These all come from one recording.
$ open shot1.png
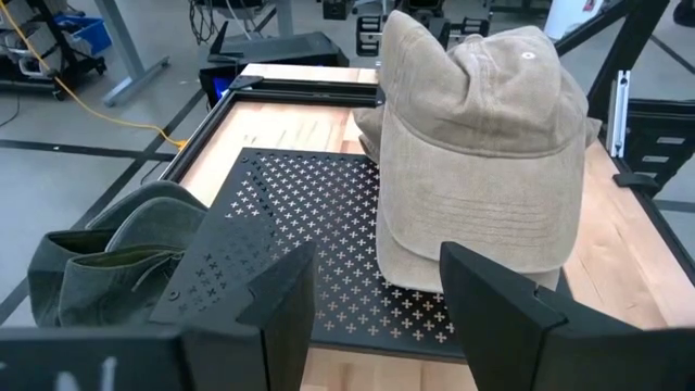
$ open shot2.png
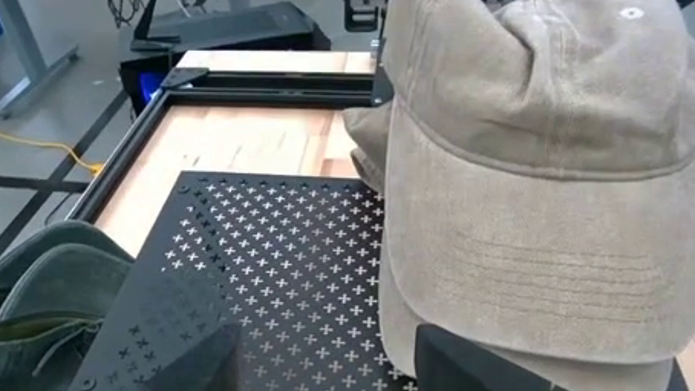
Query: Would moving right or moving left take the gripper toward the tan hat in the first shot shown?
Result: right
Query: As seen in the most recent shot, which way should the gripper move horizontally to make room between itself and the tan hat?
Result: left
